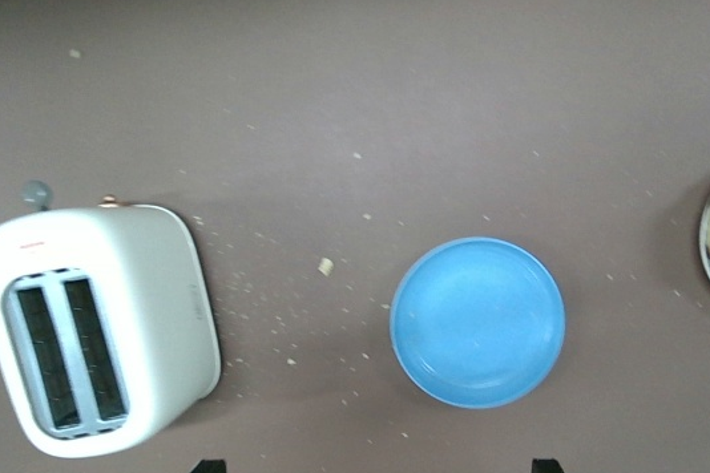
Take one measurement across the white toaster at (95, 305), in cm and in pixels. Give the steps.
Physical size: about 21.1 cm
Endpoints: (70, 209), (133, 444)
Apparent size = sqrt((133 - 70)^2 + (444 - 209)^2) = 243 px
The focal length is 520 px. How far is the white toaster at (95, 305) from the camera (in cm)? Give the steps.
Depth = focal length * physical size / apparent size = 520 * 21.1 / 243 = 45.2 cm
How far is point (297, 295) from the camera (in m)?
0.604
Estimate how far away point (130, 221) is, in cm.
47.9
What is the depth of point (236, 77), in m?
0.573
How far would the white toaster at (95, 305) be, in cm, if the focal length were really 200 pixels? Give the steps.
Depth = focal length * physical size / apparent size = 200 * 21.1 / 243 = 17.4 cm
